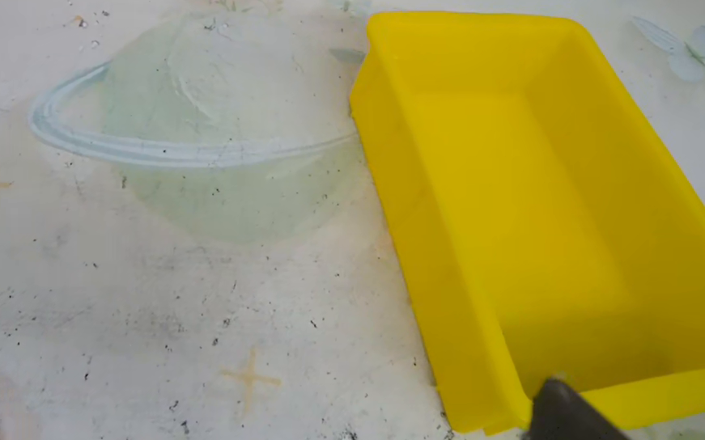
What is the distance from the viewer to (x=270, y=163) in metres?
0.37

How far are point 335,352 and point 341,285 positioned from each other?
38 millimetres

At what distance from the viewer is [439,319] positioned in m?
0.32

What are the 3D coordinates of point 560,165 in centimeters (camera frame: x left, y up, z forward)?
(-15.6, 4.3, 45.0)

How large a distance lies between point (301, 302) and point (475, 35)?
8.64 inches

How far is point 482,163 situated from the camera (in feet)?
1.41

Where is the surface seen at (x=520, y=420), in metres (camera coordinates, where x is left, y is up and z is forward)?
(-0.069, -0.077, 0.268)

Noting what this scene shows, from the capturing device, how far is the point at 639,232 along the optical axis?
399 mm

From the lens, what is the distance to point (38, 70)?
34.6 centimetres

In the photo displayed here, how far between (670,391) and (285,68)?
29.4 cm

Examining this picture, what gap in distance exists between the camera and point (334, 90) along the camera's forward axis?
42.2 cm

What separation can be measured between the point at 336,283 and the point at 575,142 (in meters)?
0.22

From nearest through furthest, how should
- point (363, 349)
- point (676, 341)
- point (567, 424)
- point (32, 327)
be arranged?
point (567, 424) → point (32, 327) → point (363, 349) → point (676, 341)

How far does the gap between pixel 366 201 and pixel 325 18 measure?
0.17 m

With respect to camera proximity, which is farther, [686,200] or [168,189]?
[686,200]

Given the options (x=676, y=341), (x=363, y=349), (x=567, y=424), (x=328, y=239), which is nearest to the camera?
(x=567, y=424)

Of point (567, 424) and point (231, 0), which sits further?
point (231, 0)

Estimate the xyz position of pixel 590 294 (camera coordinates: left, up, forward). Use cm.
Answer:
(-15.3, -4.1, 40.4)

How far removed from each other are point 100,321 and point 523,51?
34.6cm

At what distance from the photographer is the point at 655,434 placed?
375 mm

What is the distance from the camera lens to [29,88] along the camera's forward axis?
0.34m

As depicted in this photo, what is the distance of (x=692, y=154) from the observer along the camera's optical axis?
0.52 m

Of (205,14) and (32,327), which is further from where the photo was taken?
(205,14)
